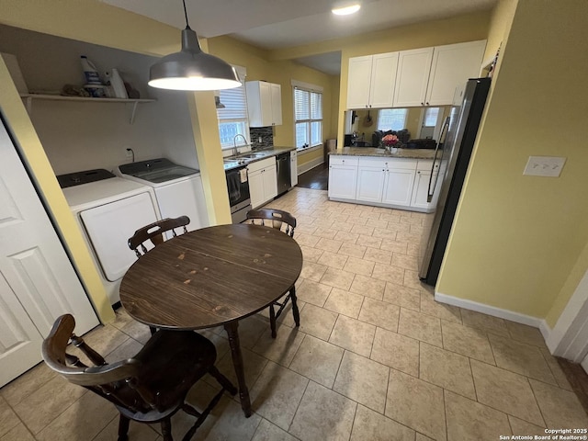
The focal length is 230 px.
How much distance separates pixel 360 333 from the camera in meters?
1.70

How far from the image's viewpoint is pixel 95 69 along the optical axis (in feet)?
6.97

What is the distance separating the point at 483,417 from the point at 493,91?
1.76 m

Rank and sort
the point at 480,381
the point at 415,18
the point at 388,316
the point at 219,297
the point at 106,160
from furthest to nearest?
the point at 415,18, the point at 106,160, the point at 388,316, the point at 480,381, the point at 219,297

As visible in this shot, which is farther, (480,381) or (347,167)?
(347,167)

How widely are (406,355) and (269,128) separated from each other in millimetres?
4372

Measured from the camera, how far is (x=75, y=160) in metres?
2.15

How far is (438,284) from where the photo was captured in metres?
1.95

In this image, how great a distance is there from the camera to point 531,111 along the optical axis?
1.30 m

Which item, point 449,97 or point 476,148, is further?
point 449,97

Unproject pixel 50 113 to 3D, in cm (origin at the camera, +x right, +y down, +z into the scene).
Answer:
(-202, -89, 195)

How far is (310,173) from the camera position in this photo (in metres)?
6.40

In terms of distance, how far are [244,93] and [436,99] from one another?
3022mm

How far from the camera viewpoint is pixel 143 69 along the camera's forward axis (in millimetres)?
2336

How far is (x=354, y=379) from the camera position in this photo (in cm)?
140

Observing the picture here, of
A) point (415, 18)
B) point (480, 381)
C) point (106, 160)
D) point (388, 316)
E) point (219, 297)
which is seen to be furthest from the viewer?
point (415, 18)

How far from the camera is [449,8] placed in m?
2.93

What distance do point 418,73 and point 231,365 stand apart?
13.8ft

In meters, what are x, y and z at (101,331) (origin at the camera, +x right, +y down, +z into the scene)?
(-1.48, 0.85, 1.80)

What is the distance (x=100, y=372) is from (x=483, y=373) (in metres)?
1.92

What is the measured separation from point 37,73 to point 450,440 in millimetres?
3642

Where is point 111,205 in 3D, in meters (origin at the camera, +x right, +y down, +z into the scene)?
(-1.42, -0.12, 1.83)
